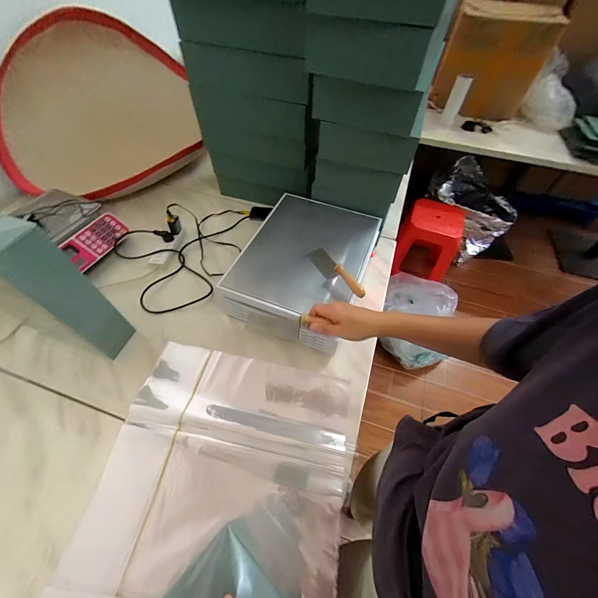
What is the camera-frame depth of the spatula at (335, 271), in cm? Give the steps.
Edges: (312, 250), (360, 298)
Real span parallel to the image plane ≈ 16.2 cm
Span in the image = √((360 - 312)² + (298 - 250)²) = 68 px
Focal length ≈ 280 px
Depth = focal length · real span / span in the image = 280 · 16.2 / 68 = 66.7 cm
